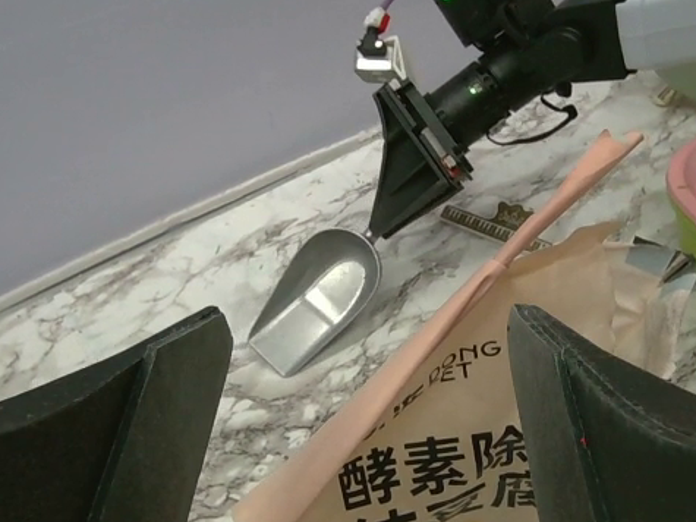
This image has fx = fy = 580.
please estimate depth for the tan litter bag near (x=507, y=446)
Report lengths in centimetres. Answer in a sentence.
By my estimate, the tan litter bag near (x=507, y=446) is 22 cm from the camera.
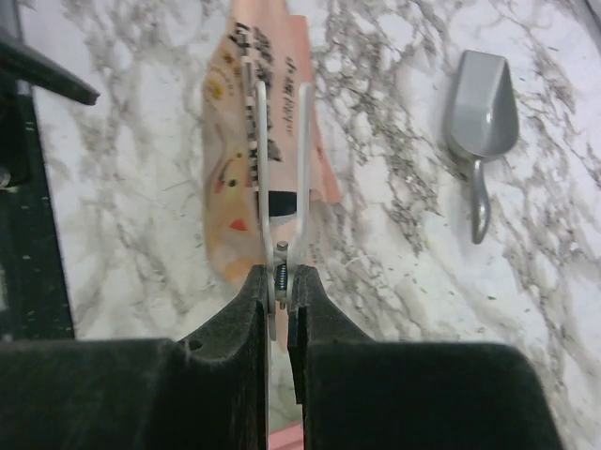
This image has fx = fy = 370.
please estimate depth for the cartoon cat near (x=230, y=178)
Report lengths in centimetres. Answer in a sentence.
By my estimate, the cartoon cat near (x=230, y=178) is 31 cm from the camera.
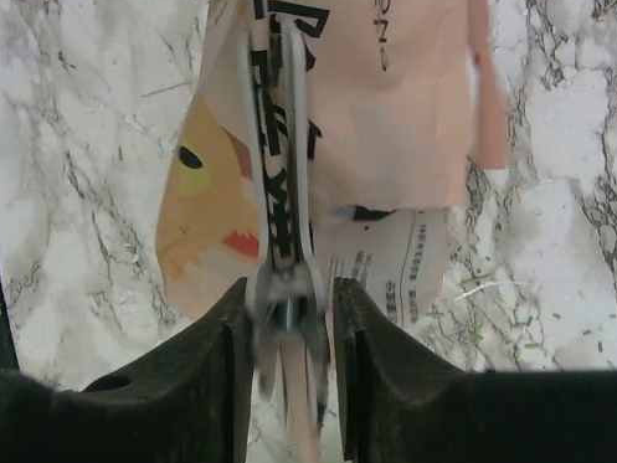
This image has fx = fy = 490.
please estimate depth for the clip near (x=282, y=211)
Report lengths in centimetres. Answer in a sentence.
By my estimate, the clip near (x=282, y=211) is 13 cm from the camera.
